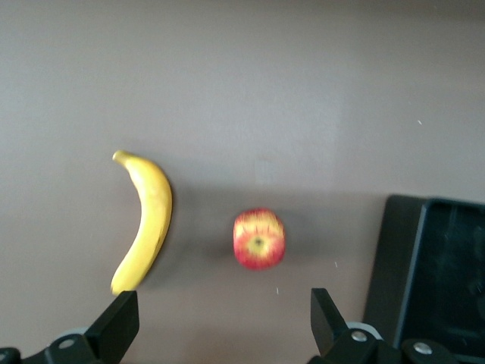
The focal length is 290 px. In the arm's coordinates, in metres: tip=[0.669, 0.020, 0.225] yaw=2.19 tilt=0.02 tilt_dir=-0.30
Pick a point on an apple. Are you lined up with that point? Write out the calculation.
Apple: pixel (258, 239)
Going straight down, the gripper lands at: (239, 219)
Offset right in the image ≈ 0.022 m
Offset up in the image ≈ -0.019 m
Image right, in the arm's axes = (cos(yaw), sin(yaw)) = (cos(2.19), sin(2.19)) = (-0.580, 0.814)
Image up, in the arm's axes = (-sin(yaw), cos(yaw)) = (-0.814, -0.580)
Move = offset right × image right + offset up × image up = 0.022 × (-0.580, 0.814) + (-0.019) × (-0.814, -0.580) = (0.003, 0.029) m
Target = tip + move = (0.669, 0.020) + (0.003, 0.029) = (0.672, 0.049) m
Length of the move = √(0.003² + 0.029²) = 0.029 m
Lined up (within 0.02 m)? 0.029 ≥ 0.02, so no
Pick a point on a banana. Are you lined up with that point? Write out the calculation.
Banana: pixel (147, 220)
Going straight down, the gripper lands at: (239, 219)
Offset right in the image ≈ -0.117 m
Offset up in the image ≈ -0.001 m
Image right, in the arm's axes = (cos(yaw), sin(yaw)) = (cos(2.19), sin(2.19)) = (-0.580, 0.814)
Image up, in the arm's axes = (-sin(yaw), cos(yaw)) = (-0.814, -0.580)
Move = offset right × image right + offset up × image up = -0.117 × (-0.580, 0.814) + (-0.001) × (-0.814, -0.580) = (0.069, -0.095) m
Target = tip + move = (0.669, 0.020) + (0.069, -0.095) = (0.738, -0.075) m
Length of the move = √(0.069² + (-0.095)²) = 0.117 m
Lined up (within 0.02 m)? 0.117 ≥ 0.02, so no
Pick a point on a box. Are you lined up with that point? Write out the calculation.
Box: pixel (443, 274)
Going straight down, the gripper lands at: (239, 219)
Offset right in the image ≈ 0.279 m
Offset up in the image ≈ -0.091 m
Image right, in the arm's axes = (cos(yaw), sin(yaw)) = (cos(2.19), sin(2.19)) = (-0.580, 0.814)
Image up, in the arm's axes = (-sin(yaw), cos(yaw)) = (-0.814, -0.580)
Move = offset right × image right + offset up × image up = 0.279 × (-0.580, 0.814) + (-0.091) × (-0.814, -0.580) = (-0.088, 0.280) m
Target = tip + move = (0.669, 0.020) + (-0.088, 0.280) = (0.581, 0.300) m
Length of the move = √((-0.088)² + 0.280²) = 0.294 m
Lined up (within 0.02 m)? 0.294 ≥ 0.02, so no
